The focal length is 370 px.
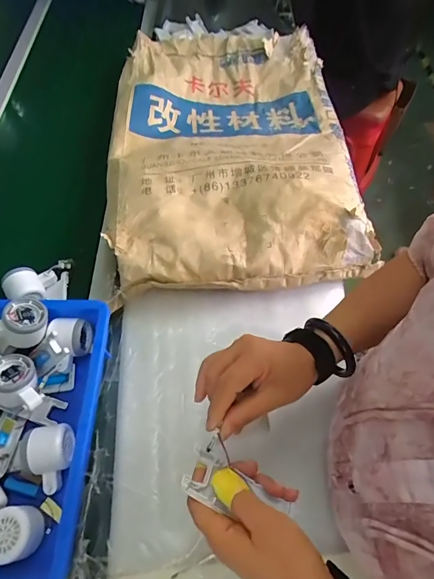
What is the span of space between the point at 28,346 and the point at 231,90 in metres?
0.734

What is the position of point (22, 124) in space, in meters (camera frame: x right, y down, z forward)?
(-0.725, -0.616, 1.361)

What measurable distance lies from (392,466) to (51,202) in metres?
1.322

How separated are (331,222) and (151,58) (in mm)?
630

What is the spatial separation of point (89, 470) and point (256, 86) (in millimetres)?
868

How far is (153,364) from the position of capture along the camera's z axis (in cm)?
58.9

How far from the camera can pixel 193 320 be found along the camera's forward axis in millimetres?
614

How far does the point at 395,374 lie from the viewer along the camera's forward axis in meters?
0.290

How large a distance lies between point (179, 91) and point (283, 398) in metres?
0.770

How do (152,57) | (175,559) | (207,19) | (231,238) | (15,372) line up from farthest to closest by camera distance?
1. (207,19)
2. (152,57)
3. (231,238)
4. (15,372)
5. (175,559)

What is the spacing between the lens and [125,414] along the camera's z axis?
0.552m

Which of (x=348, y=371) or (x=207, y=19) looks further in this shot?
(x=207, y=19)

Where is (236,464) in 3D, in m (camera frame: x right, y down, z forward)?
(0.018, 0.160, 0.338)

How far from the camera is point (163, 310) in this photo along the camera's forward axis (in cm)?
60.4

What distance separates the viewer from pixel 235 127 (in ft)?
2.641

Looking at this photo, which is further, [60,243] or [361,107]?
[361,107]

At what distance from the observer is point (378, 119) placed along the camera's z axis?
131.4 centimetres

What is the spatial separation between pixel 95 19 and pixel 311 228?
131.4cm

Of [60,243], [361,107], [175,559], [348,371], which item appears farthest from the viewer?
[361,107]

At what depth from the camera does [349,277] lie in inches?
24.92

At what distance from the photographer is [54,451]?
479 mm

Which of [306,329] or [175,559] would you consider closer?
[306,329]

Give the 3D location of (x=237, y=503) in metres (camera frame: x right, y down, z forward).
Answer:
(0.016, 0.164, 0.284)
